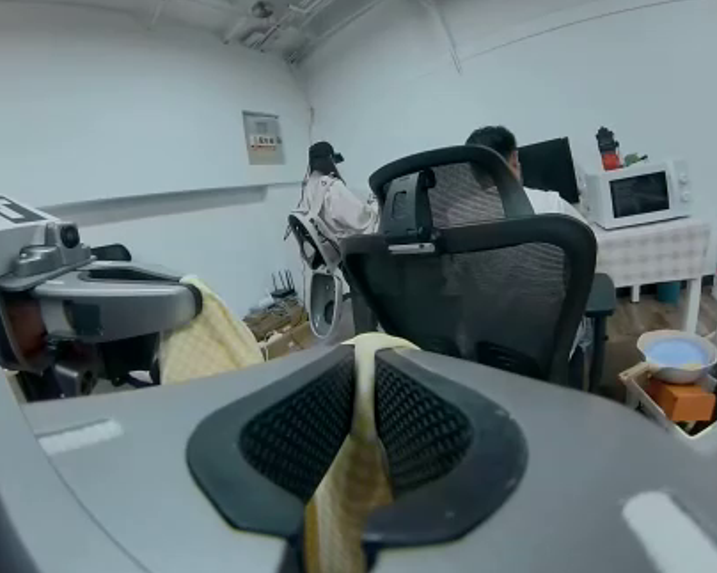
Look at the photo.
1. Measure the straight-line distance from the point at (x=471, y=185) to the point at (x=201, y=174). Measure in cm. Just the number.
229.9
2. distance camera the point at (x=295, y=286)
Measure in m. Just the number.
2.948
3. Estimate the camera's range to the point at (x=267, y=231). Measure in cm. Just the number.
261.1
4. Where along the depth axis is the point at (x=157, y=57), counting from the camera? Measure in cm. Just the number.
138.8
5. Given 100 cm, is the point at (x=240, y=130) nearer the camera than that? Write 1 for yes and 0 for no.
0
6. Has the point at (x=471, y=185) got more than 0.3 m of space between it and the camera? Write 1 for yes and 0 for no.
1
